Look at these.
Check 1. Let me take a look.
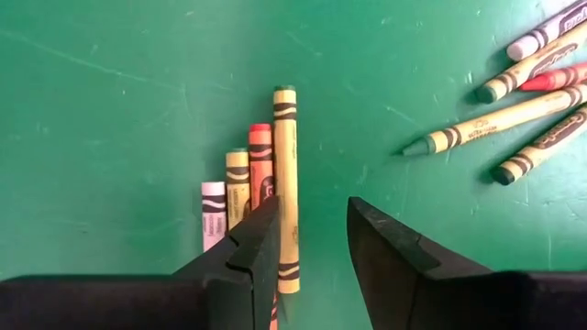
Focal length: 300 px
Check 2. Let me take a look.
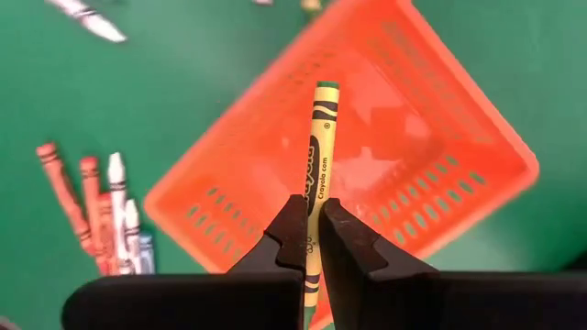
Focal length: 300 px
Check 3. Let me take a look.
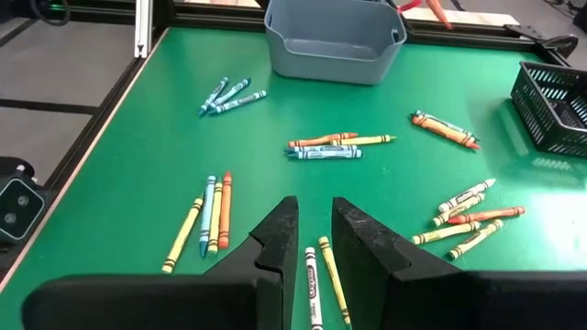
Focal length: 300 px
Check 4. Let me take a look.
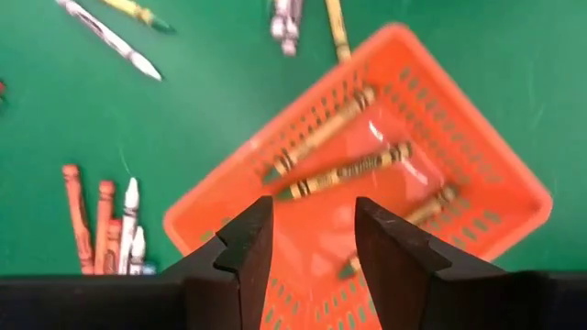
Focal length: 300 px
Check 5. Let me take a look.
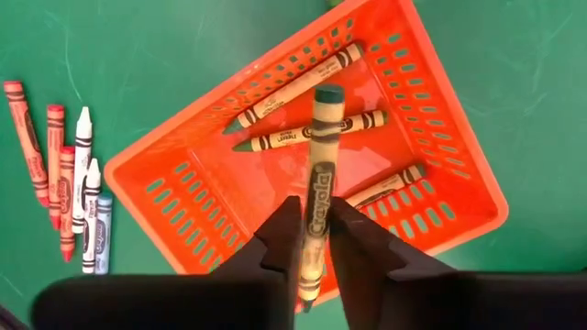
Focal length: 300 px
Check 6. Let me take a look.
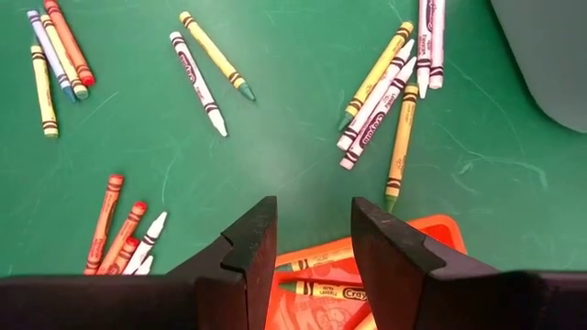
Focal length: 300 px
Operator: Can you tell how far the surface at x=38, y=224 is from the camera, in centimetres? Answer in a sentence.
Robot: I'd say 24.0 centimetres.
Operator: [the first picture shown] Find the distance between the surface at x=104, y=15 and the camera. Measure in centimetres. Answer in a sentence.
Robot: I'd estimate 11.2 centimetres.
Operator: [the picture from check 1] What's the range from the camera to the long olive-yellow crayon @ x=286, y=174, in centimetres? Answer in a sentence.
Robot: It's 11.2 centimetres away.
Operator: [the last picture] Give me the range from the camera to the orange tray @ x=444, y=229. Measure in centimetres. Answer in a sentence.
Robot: I'd say 14.9 centimetres.
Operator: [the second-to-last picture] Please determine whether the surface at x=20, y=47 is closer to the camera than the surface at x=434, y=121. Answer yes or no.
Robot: no
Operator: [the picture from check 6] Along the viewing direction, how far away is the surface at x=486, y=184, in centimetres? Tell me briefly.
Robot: Approximately 20.1 centimetres.
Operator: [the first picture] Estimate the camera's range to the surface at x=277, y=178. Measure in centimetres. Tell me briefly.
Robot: Maybe 11.3 centimetres.
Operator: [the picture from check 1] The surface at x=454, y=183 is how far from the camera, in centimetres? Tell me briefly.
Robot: Around 12.9 centimetres.
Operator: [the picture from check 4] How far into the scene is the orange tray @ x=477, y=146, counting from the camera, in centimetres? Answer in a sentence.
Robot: I'd say 14.2 centimetres.
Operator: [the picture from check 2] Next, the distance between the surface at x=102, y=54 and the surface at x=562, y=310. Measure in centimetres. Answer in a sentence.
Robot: That's roughly 23.4 centimetres.
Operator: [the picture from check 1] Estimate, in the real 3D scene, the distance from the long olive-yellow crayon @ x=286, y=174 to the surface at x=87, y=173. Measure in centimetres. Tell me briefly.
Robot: Close to 7.4 centimetres.
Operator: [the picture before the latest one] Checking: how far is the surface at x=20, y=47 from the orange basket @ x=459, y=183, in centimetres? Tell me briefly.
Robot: About 26.8 centimetres, straight-line.
